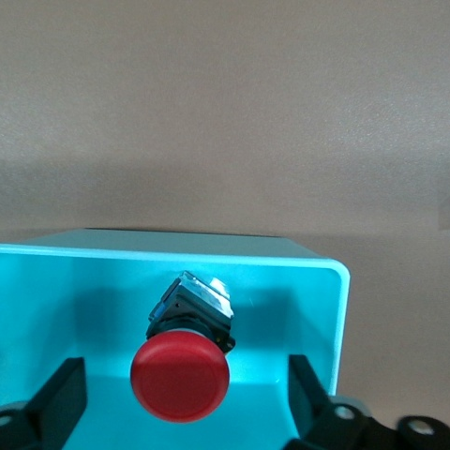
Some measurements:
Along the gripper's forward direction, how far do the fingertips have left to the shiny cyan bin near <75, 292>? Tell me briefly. Still 1.9 inches.
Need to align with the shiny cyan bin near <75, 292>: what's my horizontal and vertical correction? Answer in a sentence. I'd say 2.7 inches left and 0.8 inches up.
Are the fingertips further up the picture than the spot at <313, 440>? Yes.
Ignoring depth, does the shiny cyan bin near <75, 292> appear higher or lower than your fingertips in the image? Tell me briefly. The shiny cyan bin near <75, 292> is higher in the image.
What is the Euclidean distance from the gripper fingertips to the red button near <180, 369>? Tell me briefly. Something like 1.2 inches.
